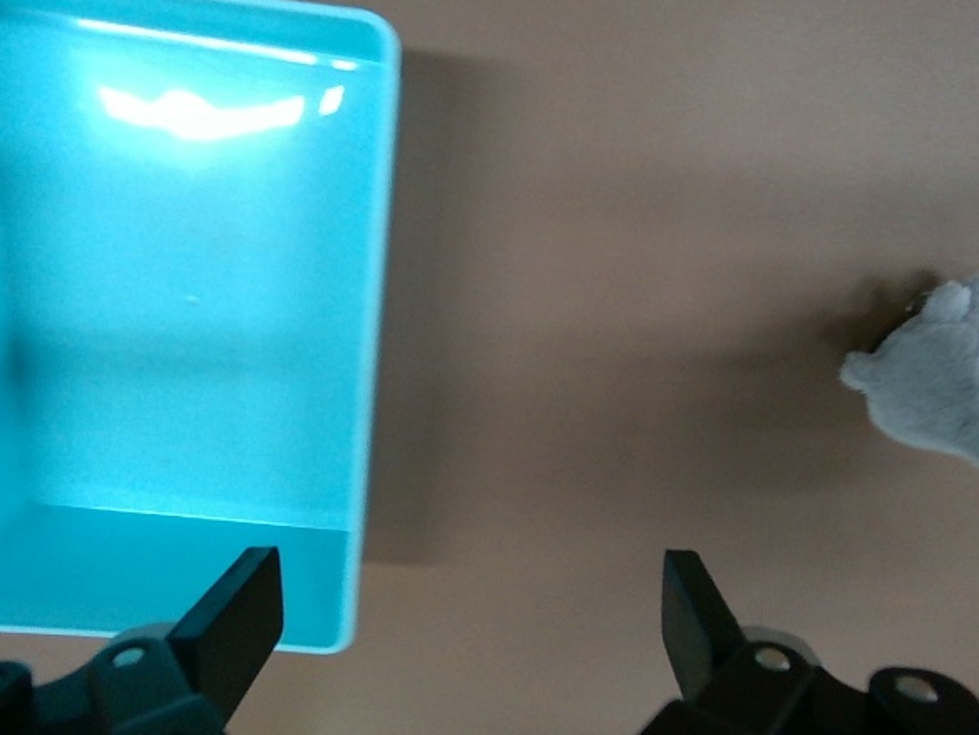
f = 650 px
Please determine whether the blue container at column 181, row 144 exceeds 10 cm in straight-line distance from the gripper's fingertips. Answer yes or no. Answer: Yes
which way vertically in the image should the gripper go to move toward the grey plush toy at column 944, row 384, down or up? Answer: Up
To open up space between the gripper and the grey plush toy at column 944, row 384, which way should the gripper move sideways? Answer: Left
